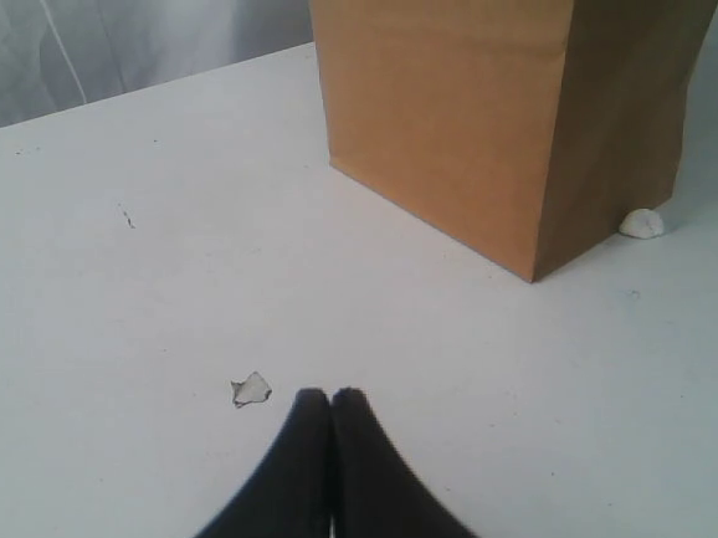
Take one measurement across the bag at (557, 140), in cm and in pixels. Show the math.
Real span: about 23.5 cm
Opposite edges: (329, 140), (681, 140)
Span in pixels = 681 - 329 = 352 px
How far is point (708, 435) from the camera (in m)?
0.27
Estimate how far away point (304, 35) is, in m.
0.81
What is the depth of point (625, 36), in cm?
29.1
